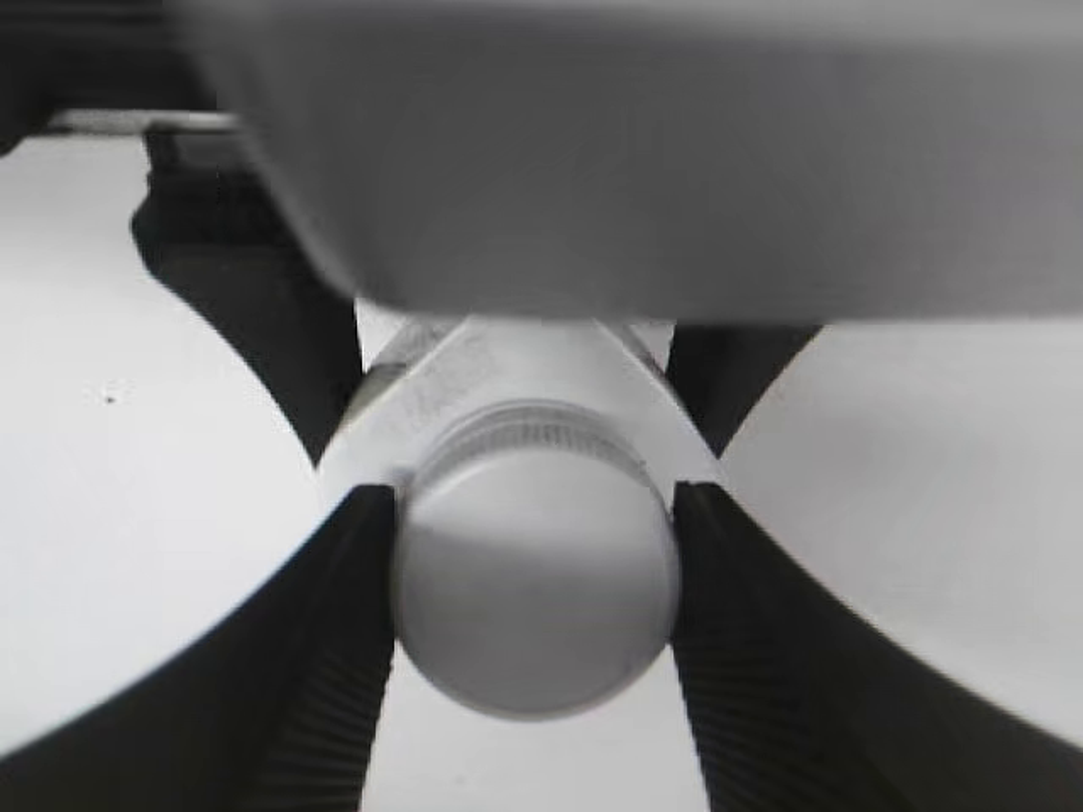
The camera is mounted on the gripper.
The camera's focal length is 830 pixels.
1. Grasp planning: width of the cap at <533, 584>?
3.6cm
